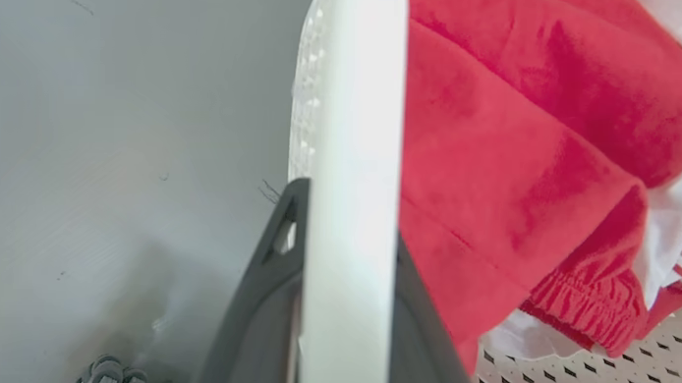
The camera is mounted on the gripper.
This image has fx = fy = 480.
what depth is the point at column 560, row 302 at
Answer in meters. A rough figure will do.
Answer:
0.17 m
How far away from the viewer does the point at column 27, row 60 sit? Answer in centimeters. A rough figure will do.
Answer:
20 cm
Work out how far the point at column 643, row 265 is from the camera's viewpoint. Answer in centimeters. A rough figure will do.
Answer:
19 cm
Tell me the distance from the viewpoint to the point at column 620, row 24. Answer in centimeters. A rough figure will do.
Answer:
15 cm
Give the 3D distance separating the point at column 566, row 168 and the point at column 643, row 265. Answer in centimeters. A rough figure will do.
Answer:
8 cm
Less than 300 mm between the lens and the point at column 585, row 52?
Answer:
Yes
